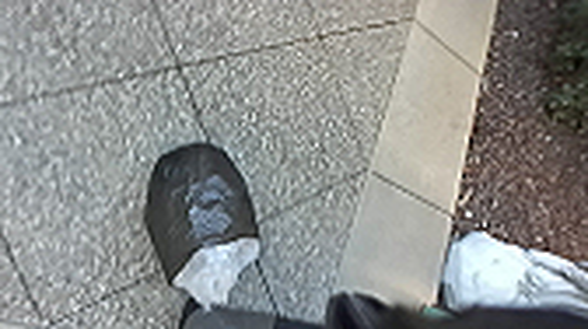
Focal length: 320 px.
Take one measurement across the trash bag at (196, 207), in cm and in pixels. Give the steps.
Actual size ≈ 39.1 cm
Opposite edges: (178, 152), (227, 299)
Apparent size = √((227 - 178)² + (299 - 152)²) = 155 px
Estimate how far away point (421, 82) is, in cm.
146.1
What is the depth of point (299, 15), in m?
1.20
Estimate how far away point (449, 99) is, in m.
1.54
